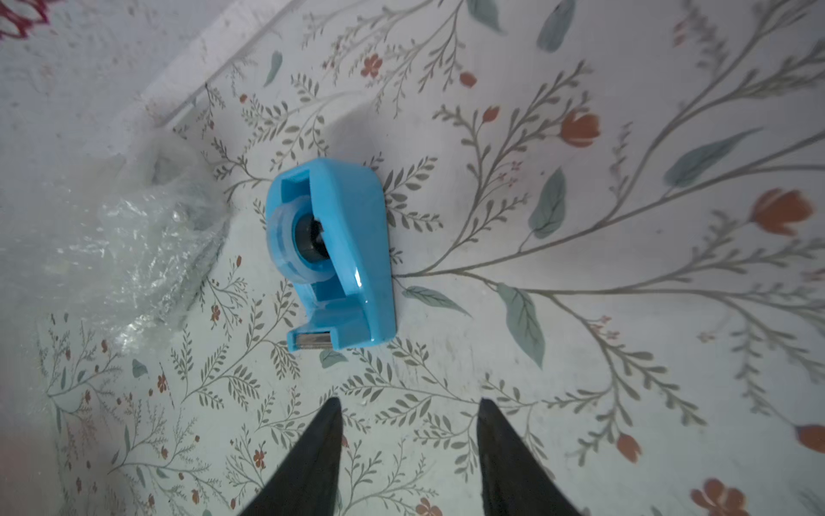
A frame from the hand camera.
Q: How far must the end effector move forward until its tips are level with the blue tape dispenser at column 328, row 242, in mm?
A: ~69 mm.
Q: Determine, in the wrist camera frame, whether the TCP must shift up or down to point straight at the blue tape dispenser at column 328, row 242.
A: Up.
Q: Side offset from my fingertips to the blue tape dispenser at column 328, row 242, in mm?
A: Left 42 mm.
